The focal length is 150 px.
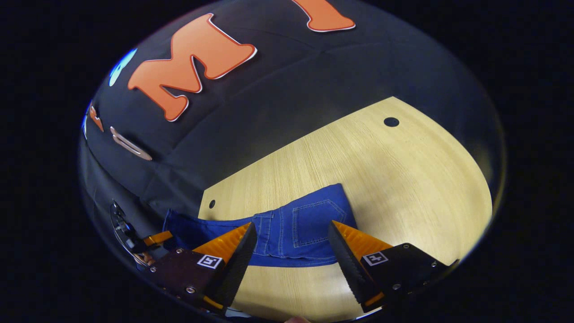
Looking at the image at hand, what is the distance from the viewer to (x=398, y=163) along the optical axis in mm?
285

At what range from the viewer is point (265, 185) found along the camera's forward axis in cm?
50.4

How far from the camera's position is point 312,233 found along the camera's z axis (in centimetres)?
28.7

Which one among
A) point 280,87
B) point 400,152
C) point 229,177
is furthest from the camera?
point 229,177

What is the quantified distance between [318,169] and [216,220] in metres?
0.497

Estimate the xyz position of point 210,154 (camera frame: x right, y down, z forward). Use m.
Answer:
(-0.316, -0.048, 0.520)

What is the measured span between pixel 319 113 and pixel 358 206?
0.356 meters

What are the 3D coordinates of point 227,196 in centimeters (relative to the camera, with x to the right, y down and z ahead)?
(-27.4, 15.9, 59.2)

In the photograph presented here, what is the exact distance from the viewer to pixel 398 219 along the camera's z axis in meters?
0.211

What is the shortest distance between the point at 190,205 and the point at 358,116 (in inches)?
42.29

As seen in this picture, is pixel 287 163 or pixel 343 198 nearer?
pixel 343 198

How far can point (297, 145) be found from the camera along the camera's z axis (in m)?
0.541

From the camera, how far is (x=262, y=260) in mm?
299

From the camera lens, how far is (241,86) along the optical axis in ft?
1.056

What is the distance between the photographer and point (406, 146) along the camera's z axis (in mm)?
293

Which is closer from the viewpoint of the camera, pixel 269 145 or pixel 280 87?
pixel 280 87

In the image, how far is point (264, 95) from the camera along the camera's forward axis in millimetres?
363

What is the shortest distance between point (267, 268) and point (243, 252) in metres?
0.306

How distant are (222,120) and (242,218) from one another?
1.240 feet

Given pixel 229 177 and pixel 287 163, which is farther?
pixel 229 177

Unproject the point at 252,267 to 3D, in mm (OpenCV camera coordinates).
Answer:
(-105, 343, 310)

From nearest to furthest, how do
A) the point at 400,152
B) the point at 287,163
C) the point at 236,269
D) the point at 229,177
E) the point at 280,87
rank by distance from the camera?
the point at 236,269, the point at 400,152, the point at 280,87, the point at 287,163, the point at 229,177

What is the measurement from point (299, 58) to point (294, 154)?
0.364 m
